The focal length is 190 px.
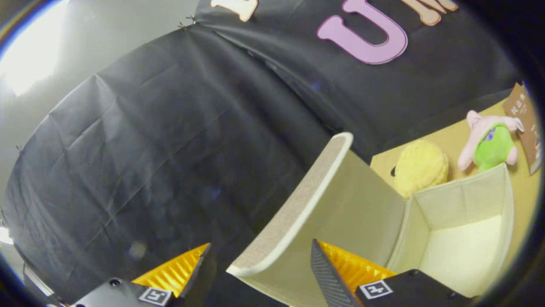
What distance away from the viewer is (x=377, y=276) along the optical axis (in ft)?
0.237

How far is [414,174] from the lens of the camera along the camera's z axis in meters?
0.401

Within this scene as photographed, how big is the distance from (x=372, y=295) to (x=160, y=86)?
3.034 ft

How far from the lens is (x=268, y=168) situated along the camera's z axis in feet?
2.435

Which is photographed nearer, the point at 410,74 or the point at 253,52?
the point at 410,74

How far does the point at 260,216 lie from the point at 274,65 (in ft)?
2.652

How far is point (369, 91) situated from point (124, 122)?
100.6 cm

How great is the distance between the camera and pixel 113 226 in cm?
45.9

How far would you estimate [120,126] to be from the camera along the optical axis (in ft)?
1.911

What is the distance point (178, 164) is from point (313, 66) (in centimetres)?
73.9

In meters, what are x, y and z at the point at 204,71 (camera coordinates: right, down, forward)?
(-0.310, -0.446, 0.791)

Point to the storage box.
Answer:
(462, 233)

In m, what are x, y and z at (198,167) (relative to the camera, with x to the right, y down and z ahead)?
(-0.261, 0.052, 0.650)

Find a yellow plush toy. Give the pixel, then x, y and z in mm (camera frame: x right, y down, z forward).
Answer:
[419,167], at (380, 29, 394)

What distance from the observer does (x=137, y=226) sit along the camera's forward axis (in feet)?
1.626

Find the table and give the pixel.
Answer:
(456, 138)

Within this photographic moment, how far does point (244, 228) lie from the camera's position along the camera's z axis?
63.1cm

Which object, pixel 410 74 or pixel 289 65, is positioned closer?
pixel 410 74

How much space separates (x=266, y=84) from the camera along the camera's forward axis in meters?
0.866

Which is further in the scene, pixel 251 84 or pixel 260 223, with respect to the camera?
pixel 251 84
